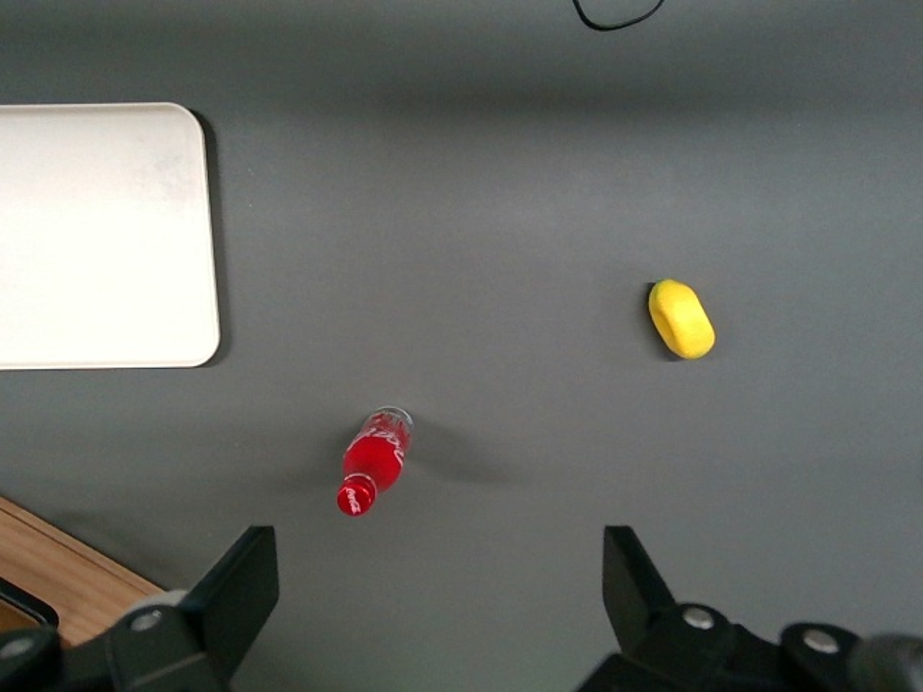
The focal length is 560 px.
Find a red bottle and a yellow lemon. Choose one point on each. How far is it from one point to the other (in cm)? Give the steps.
Red bottle: pixel (372, 459), depth ≈ 47.7 cm
Yellow lemon: pixel (681, 319), depth ≈ 54.4 cm
Gap across the image ≈ 31.6 cm
Depth gap = 54.4 - 47.7 = 6.7 cm
Distance = sqrt(gap across the image^2 + depth gap^2) = sqrt(31.6^2 + 6.7^2) = 32.3 cm
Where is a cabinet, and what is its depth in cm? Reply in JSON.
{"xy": [65, 584], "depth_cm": 57.2}
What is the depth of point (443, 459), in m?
0.618
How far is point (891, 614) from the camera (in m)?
0.651
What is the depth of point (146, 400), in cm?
60.6
